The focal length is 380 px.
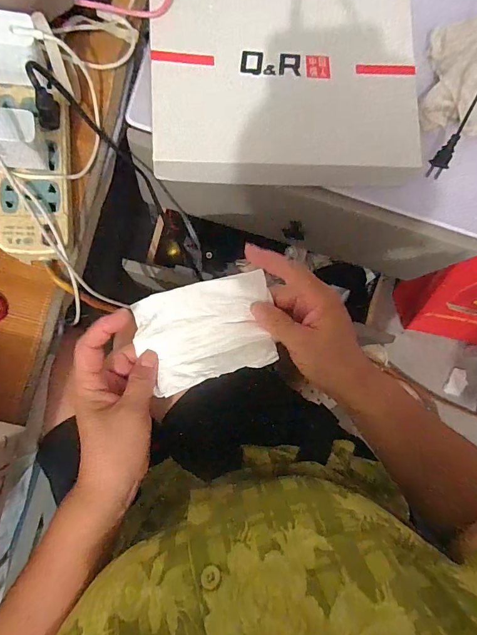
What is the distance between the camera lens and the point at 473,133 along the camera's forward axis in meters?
0.480

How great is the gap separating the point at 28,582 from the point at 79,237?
1.083ft

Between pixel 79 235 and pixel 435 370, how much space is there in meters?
0.877

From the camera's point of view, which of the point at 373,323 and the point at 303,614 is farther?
the point at 373,323

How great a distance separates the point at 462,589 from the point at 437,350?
837 millimetres

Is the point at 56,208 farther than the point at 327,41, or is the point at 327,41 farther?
the point at 327,41

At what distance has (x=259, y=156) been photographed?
418 mm

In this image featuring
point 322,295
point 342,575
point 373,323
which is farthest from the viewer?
point 373,323

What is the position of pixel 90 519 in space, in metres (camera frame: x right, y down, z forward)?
(-0.115, 0.157, 0.277)

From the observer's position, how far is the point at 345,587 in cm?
19.9

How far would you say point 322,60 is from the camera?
437 mm

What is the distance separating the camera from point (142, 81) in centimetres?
44.2

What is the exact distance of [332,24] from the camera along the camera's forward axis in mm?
442

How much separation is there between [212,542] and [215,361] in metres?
0.134

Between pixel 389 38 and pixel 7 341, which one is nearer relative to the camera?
pixel 7 341

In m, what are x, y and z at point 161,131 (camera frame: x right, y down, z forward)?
(-0.081, -0.190, 0.398)

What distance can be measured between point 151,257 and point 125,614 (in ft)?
1.709

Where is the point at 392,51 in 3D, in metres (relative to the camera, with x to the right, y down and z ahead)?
(0.172, -0.296, 0.448)

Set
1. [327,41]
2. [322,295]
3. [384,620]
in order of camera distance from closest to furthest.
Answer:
[384,620]
[322,295]
[327,41]

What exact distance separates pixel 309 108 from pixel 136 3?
9.10 inches

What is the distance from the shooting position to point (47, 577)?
10.69 inches

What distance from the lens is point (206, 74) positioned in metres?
0.418

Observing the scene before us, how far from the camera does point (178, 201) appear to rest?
1.896 ft
